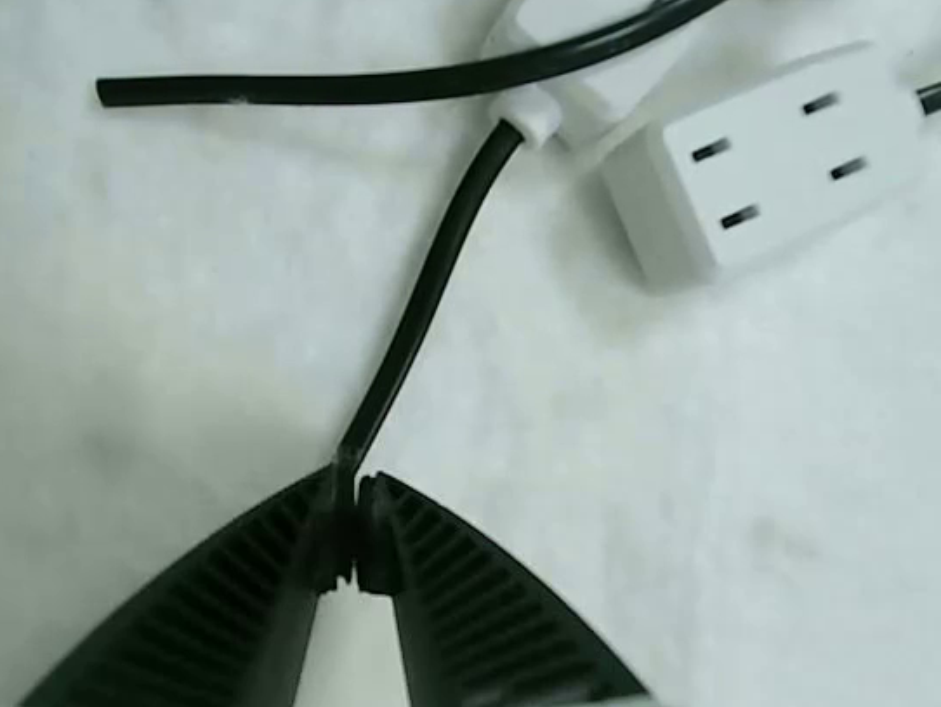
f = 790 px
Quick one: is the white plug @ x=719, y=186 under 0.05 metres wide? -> Yep.
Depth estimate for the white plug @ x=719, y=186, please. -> 0.128 metres.
